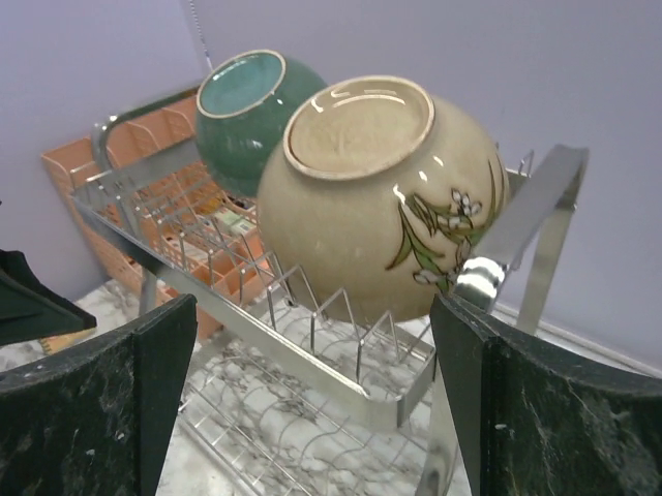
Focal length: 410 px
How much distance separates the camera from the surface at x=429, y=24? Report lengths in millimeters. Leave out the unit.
533
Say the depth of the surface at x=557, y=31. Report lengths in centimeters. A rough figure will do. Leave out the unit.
45
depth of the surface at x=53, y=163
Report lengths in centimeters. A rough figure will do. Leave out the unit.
67
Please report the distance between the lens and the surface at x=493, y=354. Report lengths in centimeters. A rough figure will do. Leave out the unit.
9
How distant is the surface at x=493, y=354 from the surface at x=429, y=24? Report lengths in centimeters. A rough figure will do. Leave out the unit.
55
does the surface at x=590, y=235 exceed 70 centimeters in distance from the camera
No
